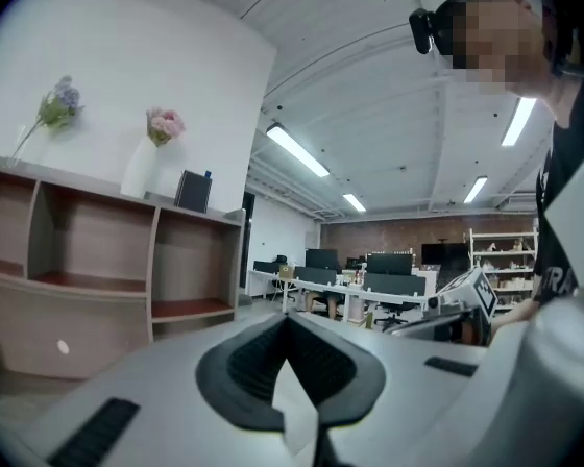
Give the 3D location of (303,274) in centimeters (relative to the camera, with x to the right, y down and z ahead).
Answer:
(21.3, 72.4, 269.5)

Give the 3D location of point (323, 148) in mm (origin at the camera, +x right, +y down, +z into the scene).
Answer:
(523, -1384, 2372)

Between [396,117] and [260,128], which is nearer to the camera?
[396,117]

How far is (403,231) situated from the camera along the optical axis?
4344 mm

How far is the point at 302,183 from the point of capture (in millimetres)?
3599

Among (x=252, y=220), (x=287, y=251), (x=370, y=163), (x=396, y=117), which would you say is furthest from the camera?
(x=287, y=251)

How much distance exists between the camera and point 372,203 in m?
4.358

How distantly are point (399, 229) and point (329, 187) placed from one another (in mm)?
2778

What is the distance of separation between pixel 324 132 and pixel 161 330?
257.2 cm

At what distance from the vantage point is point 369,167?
2691 mm

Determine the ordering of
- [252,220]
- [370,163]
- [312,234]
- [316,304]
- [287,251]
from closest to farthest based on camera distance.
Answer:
1. [370,163]
2. [316,304]
3. [252,220]
4. [287,251]
5. [312,234]

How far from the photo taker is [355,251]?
5234mm

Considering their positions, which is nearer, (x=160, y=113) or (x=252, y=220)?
(x=160, y=113)

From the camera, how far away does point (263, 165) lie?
8.636 feet

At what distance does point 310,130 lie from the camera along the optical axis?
2.005 m

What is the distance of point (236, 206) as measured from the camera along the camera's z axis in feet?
2.049

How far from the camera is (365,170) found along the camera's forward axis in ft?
9.253

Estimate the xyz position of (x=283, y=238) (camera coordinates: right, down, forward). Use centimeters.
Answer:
(-26.6, 14.2, 472.3)

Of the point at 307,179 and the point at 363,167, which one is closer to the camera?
the point at 363,167

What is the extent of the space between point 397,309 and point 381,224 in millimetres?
3318

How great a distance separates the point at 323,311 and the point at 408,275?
1794 mm

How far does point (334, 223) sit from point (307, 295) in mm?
3621

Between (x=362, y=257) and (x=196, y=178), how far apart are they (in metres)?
4.958
